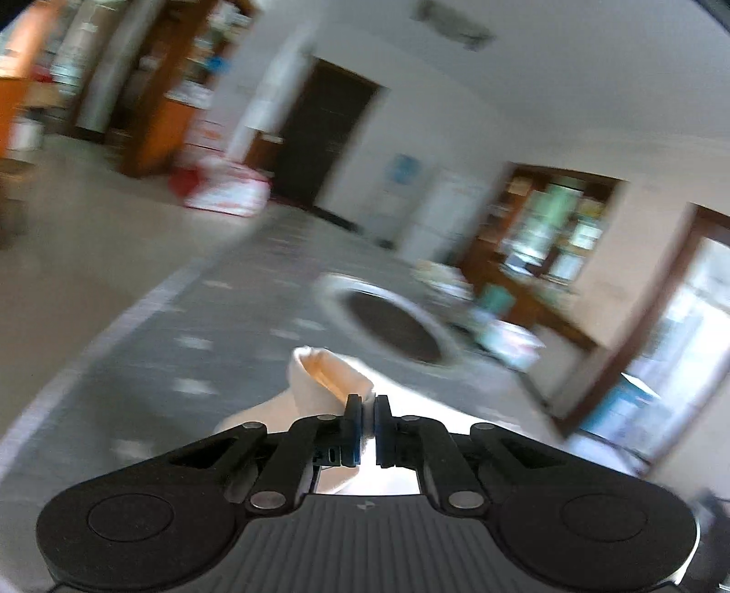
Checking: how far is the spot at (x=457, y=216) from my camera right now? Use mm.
Approximately 4047 mm

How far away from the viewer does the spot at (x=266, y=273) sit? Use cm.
Approximately 55.0 cm

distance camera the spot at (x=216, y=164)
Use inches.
Approximately 109.6 in

